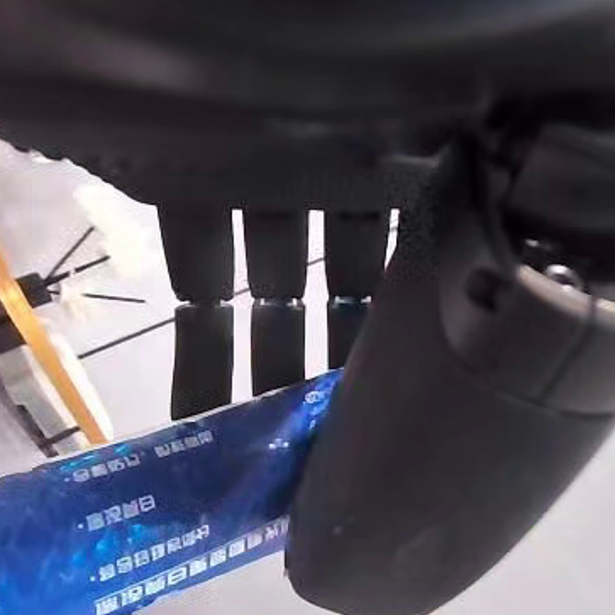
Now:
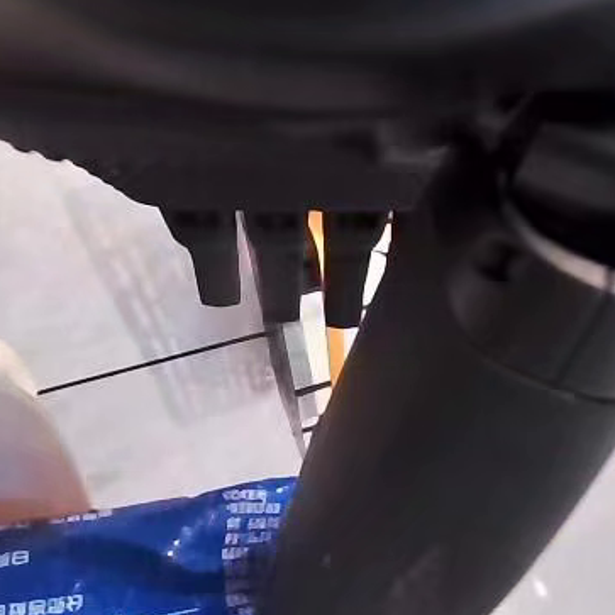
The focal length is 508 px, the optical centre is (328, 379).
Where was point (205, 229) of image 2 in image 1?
on the gripper
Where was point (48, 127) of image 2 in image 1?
on the gripper
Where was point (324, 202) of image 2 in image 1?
on the gripper
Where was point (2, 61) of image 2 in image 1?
on the gripper
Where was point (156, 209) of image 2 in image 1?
on the gripper
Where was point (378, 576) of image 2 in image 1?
on the gripper
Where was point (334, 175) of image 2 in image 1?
on the gripper
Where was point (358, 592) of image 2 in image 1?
on the gripper
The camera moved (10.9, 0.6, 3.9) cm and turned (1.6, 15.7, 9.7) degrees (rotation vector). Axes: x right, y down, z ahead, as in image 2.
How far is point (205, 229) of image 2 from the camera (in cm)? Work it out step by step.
Match in image 1: it moves with the camera, so can't triangulate
Depth by eye: about 5.1 cm
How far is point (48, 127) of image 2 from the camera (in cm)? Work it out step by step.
Match in image 1: it moves with the camera, so can't triangulate
Depth by eye: about 4.4 cm
